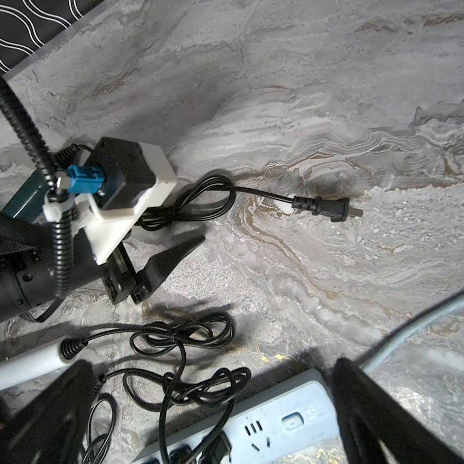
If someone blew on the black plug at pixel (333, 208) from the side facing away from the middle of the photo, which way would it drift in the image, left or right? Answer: left
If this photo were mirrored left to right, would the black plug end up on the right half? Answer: no
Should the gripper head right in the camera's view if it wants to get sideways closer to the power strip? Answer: yes
